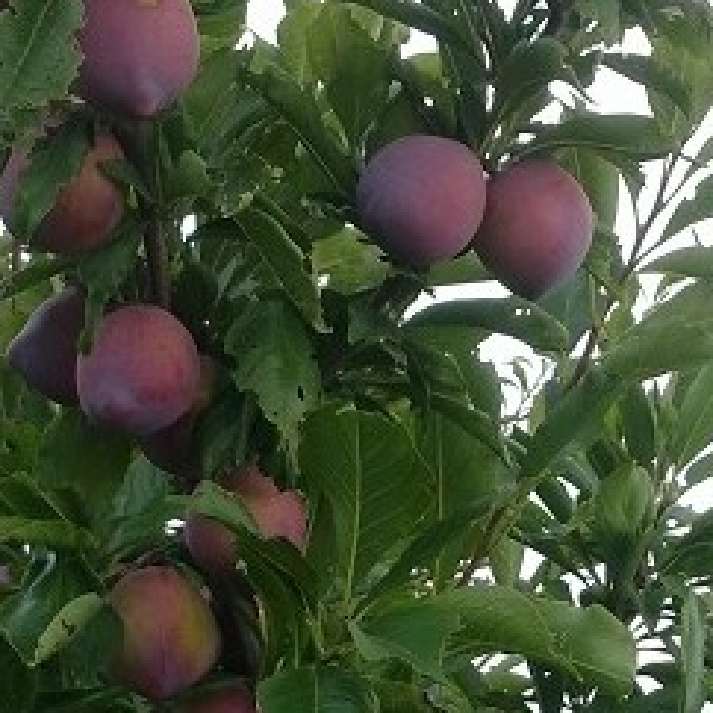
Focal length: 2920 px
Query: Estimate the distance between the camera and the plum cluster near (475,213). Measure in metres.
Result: 1.015 m.
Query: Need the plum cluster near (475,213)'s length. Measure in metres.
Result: 0.085 m.
